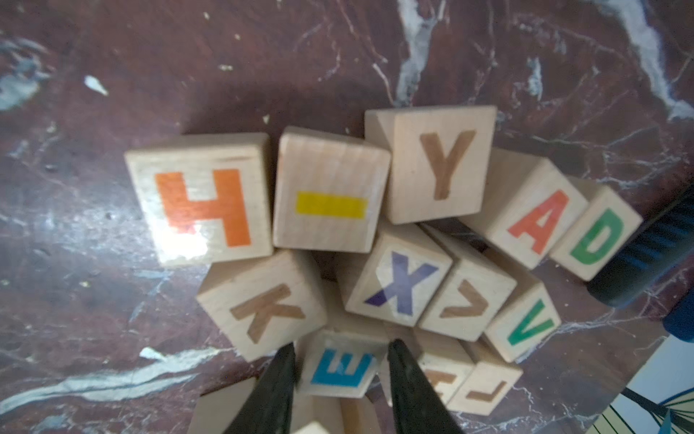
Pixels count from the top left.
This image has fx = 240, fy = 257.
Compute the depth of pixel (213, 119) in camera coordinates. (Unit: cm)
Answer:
It's roughly 8.1 cm from the lens.
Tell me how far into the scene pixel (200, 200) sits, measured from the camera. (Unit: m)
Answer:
0.061 m, roughly.
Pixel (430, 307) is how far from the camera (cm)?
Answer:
Around 9.0 cm.
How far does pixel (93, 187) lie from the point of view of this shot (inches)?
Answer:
Pixel (93, 187) sits about 3.2 in away.
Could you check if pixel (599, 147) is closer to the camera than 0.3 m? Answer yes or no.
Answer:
Yes
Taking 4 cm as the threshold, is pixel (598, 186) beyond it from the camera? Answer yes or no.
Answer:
Yes
